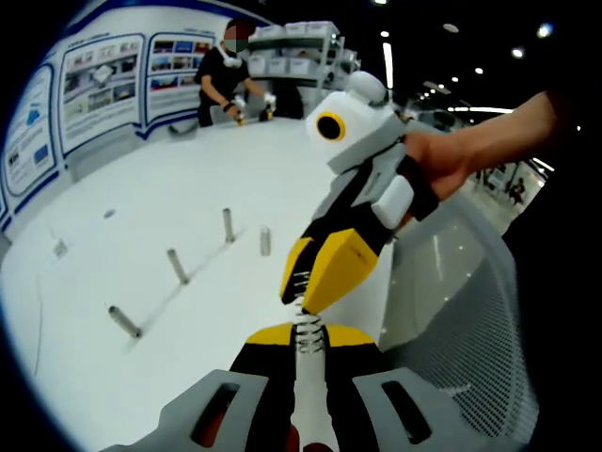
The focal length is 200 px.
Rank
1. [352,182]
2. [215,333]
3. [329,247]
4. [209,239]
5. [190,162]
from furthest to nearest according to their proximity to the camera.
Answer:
[190,162]
[209,239]
[215,333]
[352,182]
[329,247]

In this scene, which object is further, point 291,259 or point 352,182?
point 352,182

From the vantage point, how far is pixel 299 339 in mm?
104

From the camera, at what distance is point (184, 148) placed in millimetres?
704

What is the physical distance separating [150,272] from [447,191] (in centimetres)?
39.7

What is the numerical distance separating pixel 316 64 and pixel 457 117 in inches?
194.60

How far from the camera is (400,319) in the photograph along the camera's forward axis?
0.23 m

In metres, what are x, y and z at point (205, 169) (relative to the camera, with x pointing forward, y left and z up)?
(0.533, 0.299, 0.186)

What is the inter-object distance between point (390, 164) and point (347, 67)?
3510mm

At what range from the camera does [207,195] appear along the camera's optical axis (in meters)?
0.41

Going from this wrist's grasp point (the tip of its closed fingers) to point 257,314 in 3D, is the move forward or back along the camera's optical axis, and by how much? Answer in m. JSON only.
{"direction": "forward", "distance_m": 0.104}

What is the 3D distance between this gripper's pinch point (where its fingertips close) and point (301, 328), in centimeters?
1.0

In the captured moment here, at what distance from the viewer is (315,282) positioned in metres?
0.10

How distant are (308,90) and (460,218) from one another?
2459 millimetres

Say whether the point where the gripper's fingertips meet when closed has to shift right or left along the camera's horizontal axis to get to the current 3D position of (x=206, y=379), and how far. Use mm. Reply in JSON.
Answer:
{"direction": "left", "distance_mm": 37}

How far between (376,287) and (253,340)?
0.769 ft

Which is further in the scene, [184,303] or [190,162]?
[190,162]

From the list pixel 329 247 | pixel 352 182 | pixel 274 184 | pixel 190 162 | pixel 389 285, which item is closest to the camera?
pixel 329 247

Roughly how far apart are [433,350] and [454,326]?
3.7 centimetres

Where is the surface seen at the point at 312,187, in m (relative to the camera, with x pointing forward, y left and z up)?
(0.498, -0.022, 0.108)

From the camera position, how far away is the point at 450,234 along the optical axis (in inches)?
9.82

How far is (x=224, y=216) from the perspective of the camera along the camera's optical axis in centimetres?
27.9

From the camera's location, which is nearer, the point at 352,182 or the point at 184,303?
the point at 352,182

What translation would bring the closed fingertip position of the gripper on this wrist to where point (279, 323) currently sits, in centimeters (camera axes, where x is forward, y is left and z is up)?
(10.0, 3.2, -5.0)

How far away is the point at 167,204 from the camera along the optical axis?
36.8 centimetres

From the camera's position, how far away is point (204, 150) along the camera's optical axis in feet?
2.23
